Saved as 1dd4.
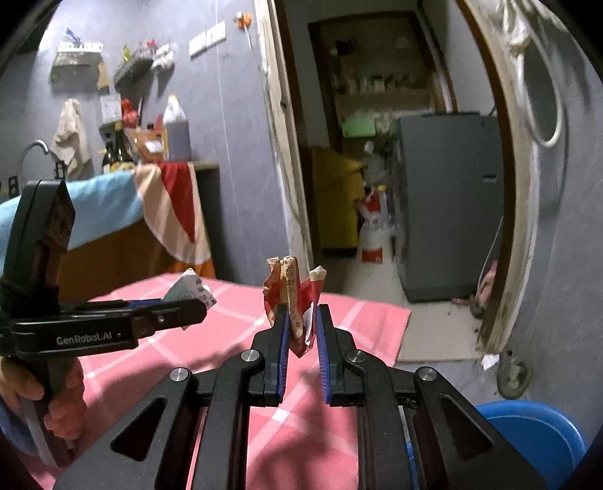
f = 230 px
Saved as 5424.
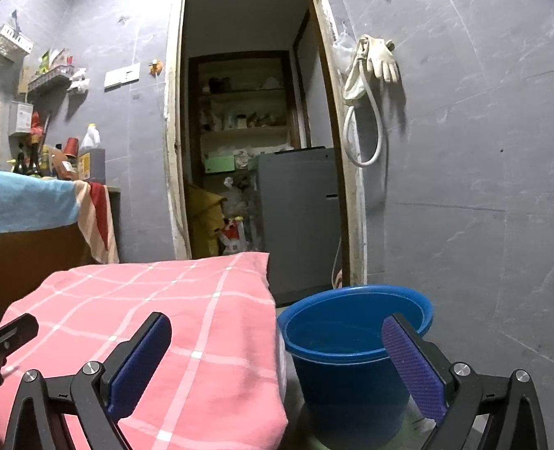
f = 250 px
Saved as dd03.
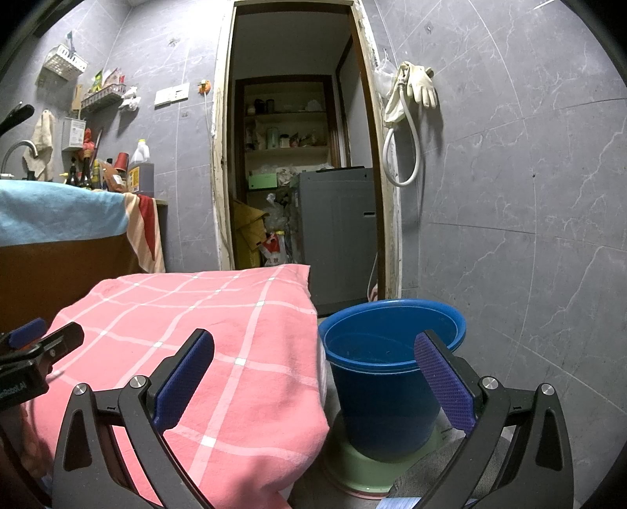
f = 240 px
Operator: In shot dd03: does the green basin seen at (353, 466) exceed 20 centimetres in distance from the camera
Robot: yes
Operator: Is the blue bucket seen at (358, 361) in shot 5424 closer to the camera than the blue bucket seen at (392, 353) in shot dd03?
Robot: yes
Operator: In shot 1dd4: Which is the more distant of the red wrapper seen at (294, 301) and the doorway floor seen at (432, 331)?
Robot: the doorway floor
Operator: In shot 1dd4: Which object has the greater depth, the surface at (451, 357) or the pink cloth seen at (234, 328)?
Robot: the surface at (451, 357)
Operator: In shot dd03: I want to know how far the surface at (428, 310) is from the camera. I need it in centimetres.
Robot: 45.4 centimetres
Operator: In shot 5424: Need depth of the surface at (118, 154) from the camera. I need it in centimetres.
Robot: 83.8 centimetres
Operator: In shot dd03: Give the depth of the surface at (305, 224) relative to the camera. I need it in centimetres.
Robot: 129.0 centimetres
